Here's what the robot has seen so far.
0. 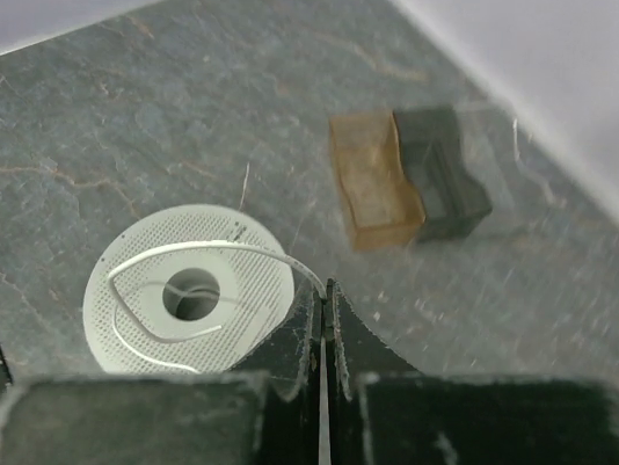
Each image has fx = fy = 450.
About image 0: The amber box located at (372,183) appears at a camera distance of 59.1 centimetres.
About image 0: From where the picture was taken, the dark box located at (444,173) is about 60.2 centimetres away.
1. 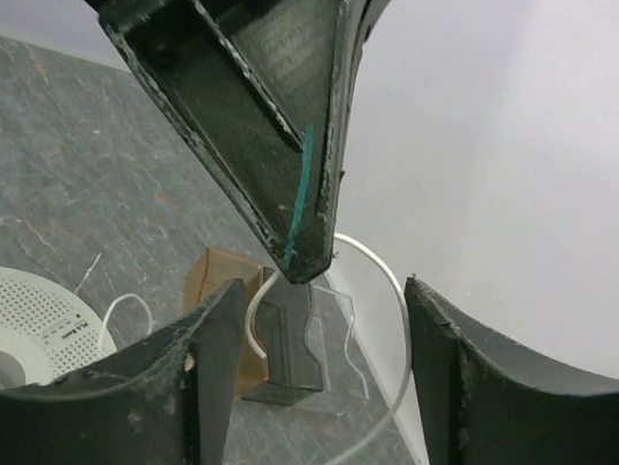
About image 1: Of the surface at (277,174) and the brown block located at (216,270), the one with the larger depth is the brown block located at (216,270).
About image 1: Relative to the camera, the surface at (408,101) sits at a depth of 72.5 centimetres.
